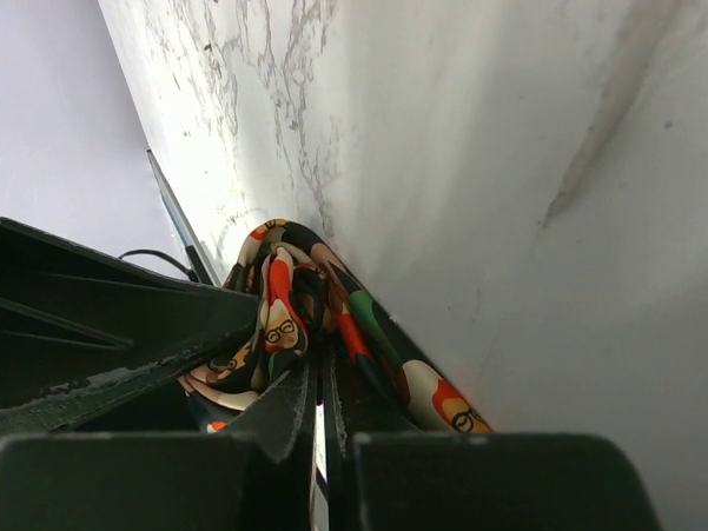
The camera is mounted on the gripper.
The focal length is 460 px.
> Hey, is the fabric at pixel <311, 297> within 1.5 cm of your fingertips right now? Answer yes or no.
no
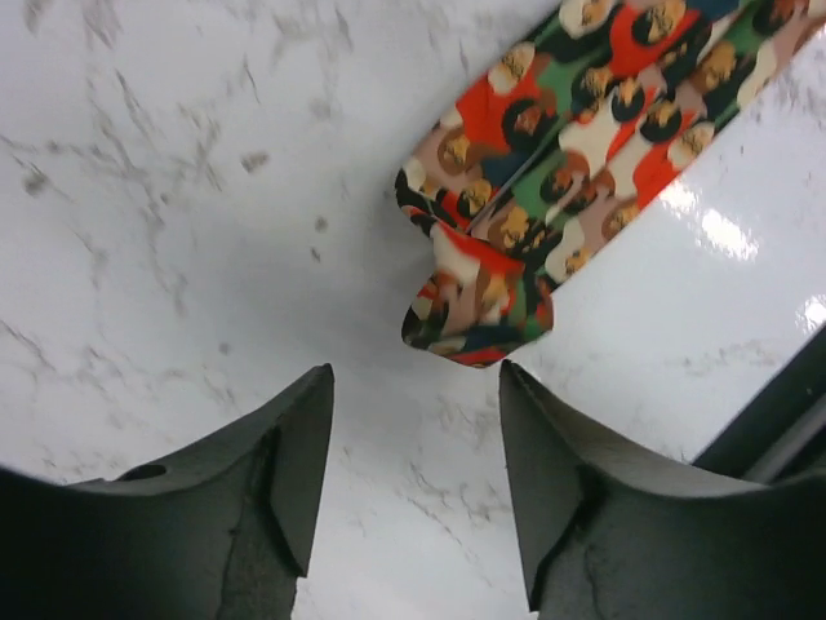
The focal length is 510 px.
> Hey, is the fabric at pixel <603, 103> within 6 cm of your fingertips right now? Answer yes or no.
no
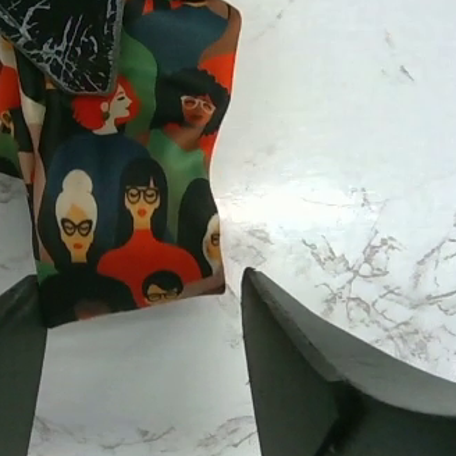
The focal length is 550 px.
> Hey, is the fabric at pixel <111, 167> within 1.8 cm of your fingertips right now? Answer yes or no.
no
